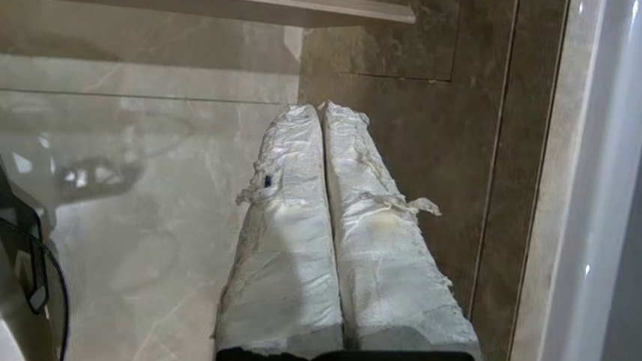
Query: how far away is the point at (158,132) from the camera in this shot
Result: Roughly 81.5 cm.
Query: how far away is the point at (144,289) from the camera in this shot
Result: Roughly 85.8 cm.
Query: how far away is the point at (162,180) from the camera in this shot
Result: Roughly 83.9 cm.
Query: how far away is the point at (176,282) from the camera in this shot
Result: Roughly 88.4 cm.
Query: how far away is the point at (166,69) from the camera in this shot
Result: Roughly 79.3 cm.
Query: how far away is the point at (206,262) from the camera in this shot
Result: Roughly 90.8 cm.
